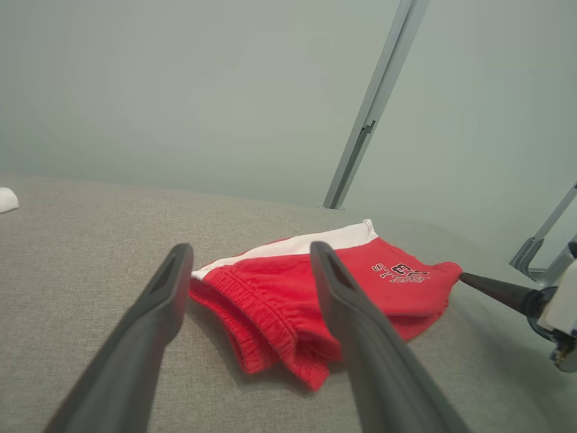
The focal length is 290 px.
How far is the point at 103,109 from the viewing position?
1.942ft

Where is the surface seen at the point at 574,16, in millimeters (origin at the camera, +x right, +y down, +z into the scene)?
(760, -532, 821)

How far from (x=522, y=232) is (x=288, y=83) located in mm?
1136

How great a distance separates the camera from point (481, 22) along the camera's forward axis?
76.4cm

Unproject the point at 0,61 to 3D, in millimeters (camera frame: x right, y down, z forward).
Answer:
(-540, -295, 491)

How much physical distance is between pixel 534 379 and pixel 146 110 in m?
0.754

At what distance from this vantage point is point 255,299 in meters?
0.195

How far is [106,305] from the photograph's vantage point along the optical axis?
210 millimetres

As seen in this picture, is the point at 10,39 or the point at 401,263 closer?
the point at 401,263

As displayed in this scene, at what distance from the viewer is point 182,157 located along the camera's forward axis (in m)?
0.699

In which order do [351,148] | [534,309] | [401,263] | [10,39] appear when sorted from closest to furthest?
[534,309] → [401,263] → [10,39] → [351,148]

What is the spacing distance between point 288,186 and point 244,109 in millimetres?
240

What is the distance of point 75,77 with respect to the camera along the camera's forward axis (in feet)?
1.797

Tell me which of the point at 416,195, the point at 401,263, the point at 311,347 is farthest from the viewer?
the point at 416,195

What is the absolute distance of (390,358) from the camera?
6.4cm

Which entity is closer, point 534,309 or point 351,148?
point 534,309

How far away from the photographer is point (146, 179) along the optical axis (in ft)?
2.268

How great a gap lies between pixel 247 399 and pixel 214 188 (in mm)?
629

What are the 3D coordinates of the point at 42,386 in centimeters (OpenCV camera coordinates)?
(-14.5, 10.1, 15.1)

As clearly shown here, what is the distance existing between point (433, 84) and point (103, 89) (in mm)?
802

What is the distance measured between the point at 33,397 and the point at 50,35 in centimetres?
64.0

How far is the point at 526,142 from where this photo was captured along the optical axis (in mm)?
1006

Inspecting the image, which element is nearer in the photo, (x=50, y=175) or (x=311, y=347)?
(x=311, y=347)
